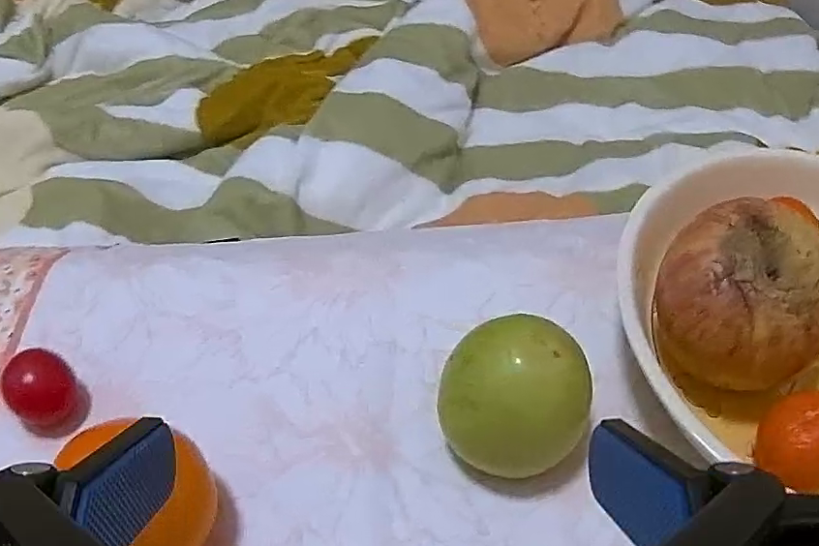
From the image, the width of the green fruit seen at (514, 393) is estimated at 5.0 cm.
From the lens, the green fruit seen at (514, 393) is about 22.0 cm away.
